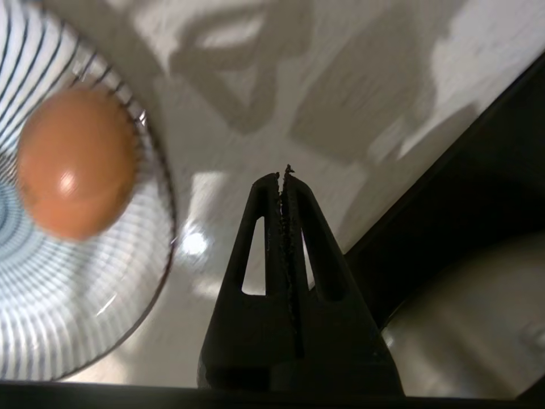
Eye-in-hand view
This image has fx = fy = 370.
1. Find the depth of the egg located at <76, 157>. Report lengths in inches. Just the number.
5.1
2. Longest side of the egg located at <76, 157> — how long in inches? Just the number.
2.3
